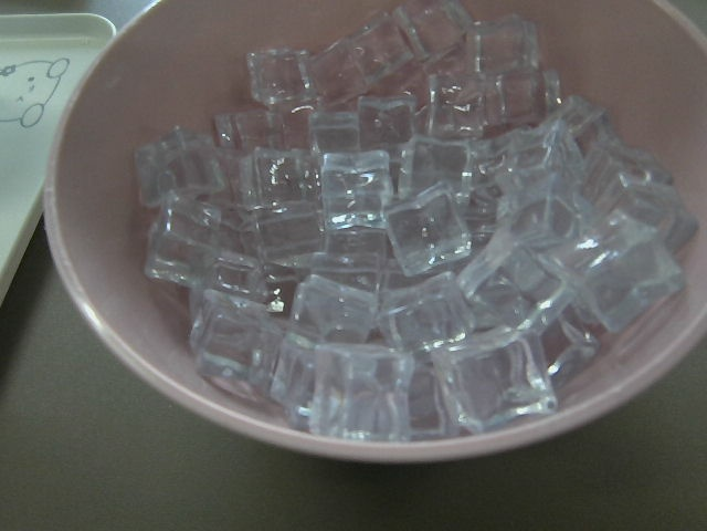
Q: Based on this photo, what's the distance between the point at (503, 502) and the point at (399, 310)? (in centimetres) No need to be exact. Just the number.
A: 8
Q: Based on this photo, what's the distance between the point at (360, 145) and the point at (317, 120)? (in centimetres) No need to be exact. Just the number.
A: 2
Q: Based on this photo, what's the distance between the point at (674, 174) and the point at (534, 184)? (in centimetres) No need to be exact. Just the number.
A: 5
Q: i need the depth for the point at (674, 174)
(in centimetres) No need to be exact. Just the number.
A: 16
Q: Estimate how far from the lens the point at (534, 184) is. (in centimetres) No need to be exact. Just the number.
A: 16
